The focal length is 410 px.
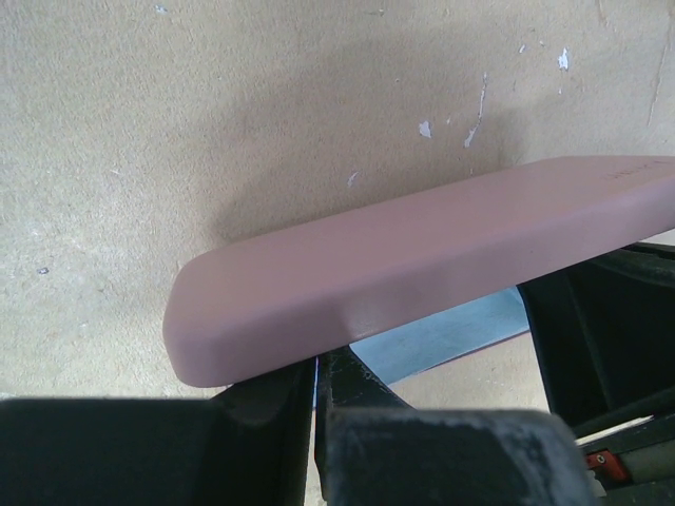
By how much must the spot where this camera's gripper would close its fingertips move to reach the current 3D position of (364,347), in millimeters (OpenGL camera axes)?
(18, -17, -42)

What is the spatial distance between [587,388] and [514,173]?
84 millimetres

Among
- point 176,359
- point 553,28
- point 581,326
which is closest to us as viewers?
point 176,359

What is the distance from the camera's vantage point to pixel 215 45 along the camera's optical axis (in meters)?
0.137

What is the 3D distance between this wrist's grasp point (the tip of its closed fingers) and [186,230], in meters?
0.062

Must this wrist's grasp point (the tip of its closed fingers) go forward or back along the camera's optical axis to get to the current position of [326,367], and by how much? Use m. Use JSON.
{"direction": "back", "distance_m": 0.054}

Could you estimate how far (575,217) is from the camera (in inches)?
4.04

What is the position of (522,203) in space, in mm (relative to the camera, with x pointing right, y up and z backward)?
(52, 15, -117)

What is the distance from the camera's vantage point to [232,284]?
0.325 ft

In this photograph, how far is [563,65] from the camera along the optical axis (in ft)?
0.586

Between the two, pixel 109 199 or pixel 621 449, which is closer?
pixel 621 449

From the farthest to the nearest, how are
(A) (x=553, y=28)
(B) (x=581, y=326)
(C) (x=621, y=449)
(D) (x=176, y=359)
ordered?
(A) (x=553, y=28)
(B) (x=581, y=326)
(C) (x=621, y=449)
(D) (x=176, y=359)

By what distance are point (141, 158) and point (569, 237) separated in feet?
0.444

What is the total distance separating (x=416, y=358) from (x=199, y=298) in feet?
0.440

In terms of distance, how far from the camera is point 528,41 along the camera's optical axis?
0.558 feet

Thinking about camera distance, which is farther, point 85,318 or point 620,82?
point 620,82

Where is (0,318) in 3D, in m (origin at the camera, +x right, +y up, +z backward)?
(-0.122, -0.022, -0.144)

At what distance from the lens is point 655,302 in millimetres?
114

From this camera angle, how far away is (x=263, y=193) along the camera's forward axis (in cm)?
15.7

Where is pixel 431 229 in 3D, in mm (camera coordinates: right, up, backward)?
(24, 7, -112)

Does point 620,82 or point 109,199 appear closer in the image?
point 109,199

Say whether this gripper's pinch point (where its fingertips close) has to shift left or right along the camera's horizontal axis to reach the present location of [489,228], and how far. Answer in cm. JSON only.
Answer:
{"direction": "right", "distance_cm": 4.5}

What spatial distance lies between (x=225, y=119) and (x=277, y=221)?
42 mm

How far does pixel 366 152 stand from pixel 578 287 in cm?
9.1

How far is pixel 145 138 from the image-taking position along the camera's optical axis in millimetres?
140

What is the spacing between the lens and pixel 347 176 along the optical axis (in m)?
0.165
